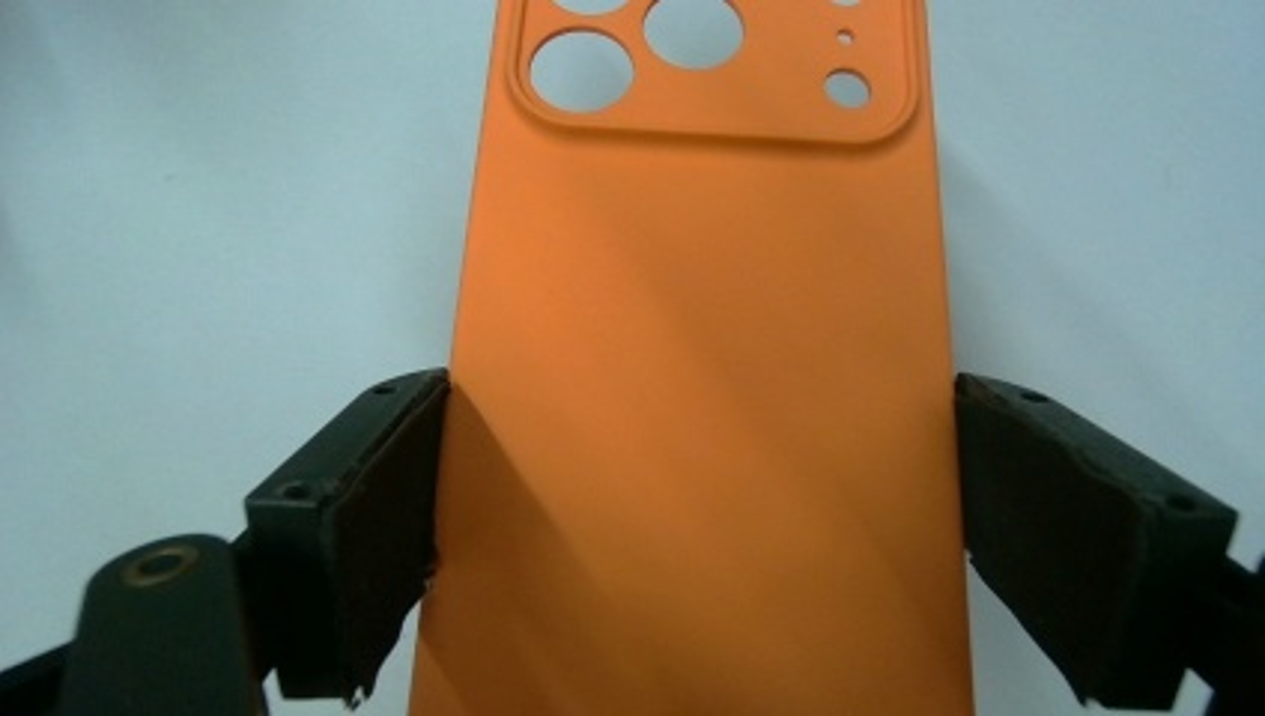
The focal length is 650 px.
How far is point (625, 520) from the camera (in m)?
0.08
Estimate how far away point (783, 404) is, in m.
0.08
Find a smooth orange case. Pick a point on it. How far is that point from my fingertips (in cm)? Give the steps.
Where the fingertips would meet: at (684, 395), depth ≈ 11.2 cm
Smooth orange case: at (699, 529), depth ≈ 8.0 cm
Forward = object depth - fingertip depth = 8.0 - 11.2 = -3.2 cm
Right of the fingertips ≈ -0.1 cm
Down from the fingertips ≈ 1.5 cm
Total distance = sqrt(forward^2 + right^2 + down^2) = sqrt((-3.2)^2 + (-0.1)^2 + 1.5^2) = 3.5 cm
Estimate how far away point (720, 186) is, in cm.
9.0
